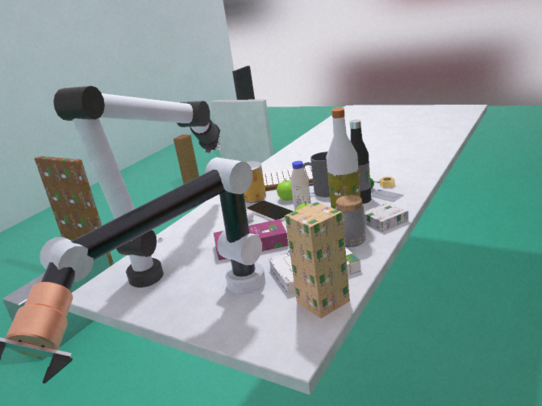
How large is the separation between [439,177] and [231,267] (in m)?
0.747

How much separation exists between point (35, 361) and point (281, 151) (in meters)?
1.574

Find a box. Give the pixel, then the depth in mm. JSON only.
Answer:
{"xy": [385, 217], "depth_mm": 1208}

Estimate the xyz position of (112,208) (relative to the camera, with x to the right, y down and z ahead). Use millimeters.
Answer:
(-340, 11, 1036)

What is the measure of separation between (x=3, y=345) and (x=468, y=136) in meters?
1.601

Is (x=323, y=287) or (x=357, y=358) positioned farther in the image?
(x=357, y=358)

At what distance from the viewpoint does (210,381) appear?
204.3cm

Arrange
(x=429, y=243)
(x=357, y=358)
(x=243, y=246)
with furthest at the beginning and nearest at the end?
(x=429, y=243) > (x=357, y=358) > (x=243, y=246)

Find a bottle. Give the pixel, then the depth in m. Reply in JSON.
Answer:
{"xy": [341, 161], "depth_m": 1.166}

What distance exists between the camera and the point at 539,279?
237.6 cm

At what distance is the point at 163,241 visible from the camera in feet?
4.327

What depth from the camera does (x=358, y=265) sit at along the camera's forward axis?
41.38 inches

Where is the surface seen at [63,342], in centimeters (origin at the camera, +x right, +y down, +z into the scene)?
(-103.4, 69.7, 240.2)

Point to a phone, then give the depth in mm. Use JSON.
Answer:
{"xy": [268, 210], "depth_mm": 1387}

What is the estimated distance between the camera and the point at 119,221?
881 mm

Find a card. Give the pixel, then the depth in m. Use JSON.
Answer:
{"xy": [386, 195], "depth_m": 1.392}

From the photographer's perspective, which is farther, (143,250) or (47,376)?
(143,250)

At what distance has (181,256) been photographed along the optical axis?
122.6 centimetres

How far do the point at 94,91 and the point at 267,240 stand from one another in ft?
1.703

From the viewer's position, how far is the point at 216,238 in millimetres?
1209

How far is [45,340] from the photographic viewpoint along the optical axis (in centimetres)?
73.2
